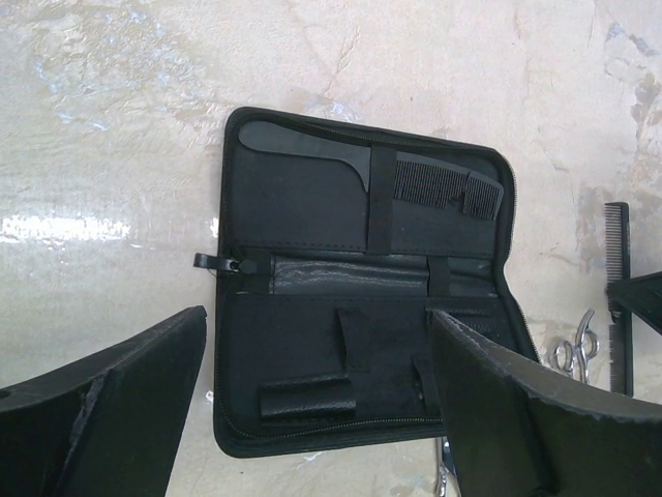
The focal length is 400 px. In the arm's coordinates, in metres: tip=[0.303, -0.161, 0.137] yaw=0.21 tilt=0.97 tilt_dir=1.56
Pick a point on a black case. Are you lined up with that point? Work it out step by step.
Black case: at (355, 233)
Where the gripper would land if lowered vertically: (268, 306)
Offset right in the picture ~ 0.061 m
Offset up in the picture ~ 0.049 m
Picture right, in the arm's axes = (cos(yaw), sin(yaw)) = (cos(0.21), sin(0.21)) = (0.978, 0.208)
Picture up, in the arm's axes = (-sin(yaw), cos(yaw)) = (-0.208, 0.978)
Move = offset right * picture right + offset up * picture up = 0.061 * (0.978, 0.208) + 0.049 * (-0.208, 0.978) = (0.049, 0.061) m
New position = tip + move = (0.303, -0.161) + (0.049, 0.061) = (0.352, -0.100) m
Length of the move = sqrt(0.049**2 + 0.061**2) = 0.078 m
Lined up (within 0.02 m)? 0.078 >= 0.02, so no
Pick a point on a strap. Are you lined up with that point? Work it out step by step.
Strap: at (383, 157)
Where the gripper would land if lowered vertically: (268, 306)
Offset right in the picture ~ 0.078 m
Offset up in the picture ~ 0.103 m
Picture right, in the arm's axes = (cos(yaw), sin(yaw)) = (cos(0.21), sin(0.21)) = (0.978, 0.208)
Picture up, in the arm's axes = (-sin(yaw), cos(yaw)) = (-0.208, 0.978)
Move = offset right * picture right + offset up * picture up = 0.078 * (0.978, 0.208) + 0.103 * (-0.208, 0.978) = (0.055, 0.117) m
New position = tip + move = (0.303, -0.161) + (0.055, 0.117) = (0.358, -0.044) m
Length of the move = sqrt(0.055**2 + 0.117**2) = 0.129 m
Lined up (within 0.02 m)? 0.129 >= 0.02, so no
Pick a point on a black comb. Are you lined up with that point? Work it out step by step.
Black comb: at (617, 211)
Where the gripper would land if lowered vertically: (268, 306)
Offset right in the picture ~ 0.330 m
Offset up in the picture ~ 0.085 m
Picture right, in the arm's axes = (cos(yaw), sin(yaw)) = (cos(0.21), sin(0.21)) = (0.978, 0.208)
Picture up, in the arm's axes = (-sin(yaw), cos(yaw)) = (-0.208, 0.978)
Move = offset right * picture right + offset up * picture up = 0.330 * (0.978, 0.208) + 0.085 * (-0.208, 0.978) = (0.305, 0.152) m
New position = tip + move = (0.303, -0.161) + (0.305, 0.152) = (0.608, -0.009) m
Length of the move = sqrt(0.305**2 + 0.152**2) = 0.341 m
Lined up (within 0.02 m)? 0.341 >= 0.02, so no
